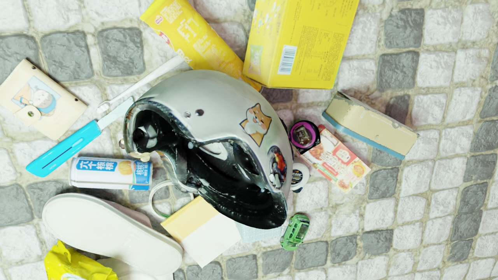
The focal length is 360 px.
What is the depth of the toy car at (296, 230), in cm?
78.1
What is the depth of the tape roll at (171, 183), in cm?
69.5
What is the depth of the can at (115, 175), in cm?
62.8
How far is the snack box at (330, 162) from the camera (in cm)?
72.9
